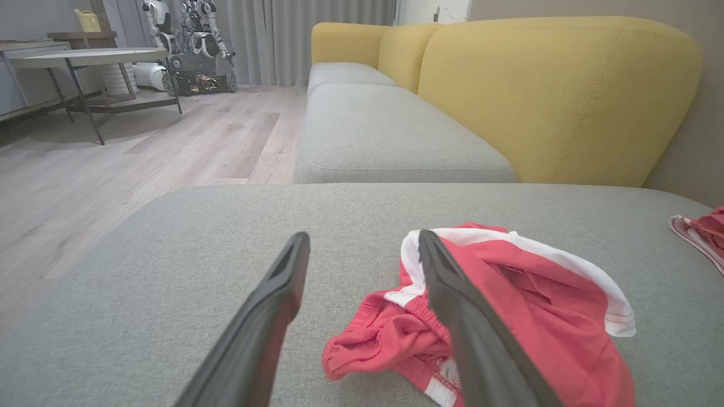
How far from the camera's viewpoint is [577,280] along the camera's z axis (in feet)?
0.683

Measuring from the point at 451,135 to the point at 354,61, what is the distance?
226.8 centimetres

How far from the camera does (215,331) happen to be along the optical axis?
0.232 metres

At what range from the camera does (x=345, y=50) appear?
2603 mm

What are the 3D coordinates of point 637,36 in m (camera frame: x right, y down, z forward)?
(0.551, -0.359, 0.513)

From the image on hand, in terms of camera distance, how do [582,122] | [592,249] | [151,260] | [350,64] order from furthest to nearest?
[350,64] → [582,122] → [592,249] → [151,260]

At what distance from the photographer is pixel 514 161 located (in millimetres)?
769

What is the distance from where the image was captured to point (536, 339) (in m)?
0.187

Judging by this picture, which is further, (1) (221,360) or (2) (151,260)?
(2) (151,260)

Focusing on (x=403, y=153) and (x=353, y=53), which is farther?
(x=353, y=53)

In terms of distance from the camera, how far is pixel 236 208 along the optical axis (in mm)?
396

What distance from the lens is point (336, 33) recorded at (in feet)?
8.336

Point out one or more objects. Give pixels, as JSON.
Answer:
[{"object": "garment", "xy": [508, 316]}]

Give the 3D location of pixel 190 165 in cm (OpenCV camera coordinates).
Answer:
(-86.1, -24.9, 136.5)

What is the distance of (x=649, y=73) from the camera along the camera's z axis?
530 millimetres

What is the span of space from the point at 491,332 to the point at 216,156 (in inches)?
65.82

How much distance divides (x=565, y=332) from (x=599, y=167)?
64.0 cm

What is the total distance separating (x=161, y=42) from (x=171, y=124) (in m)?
1.609
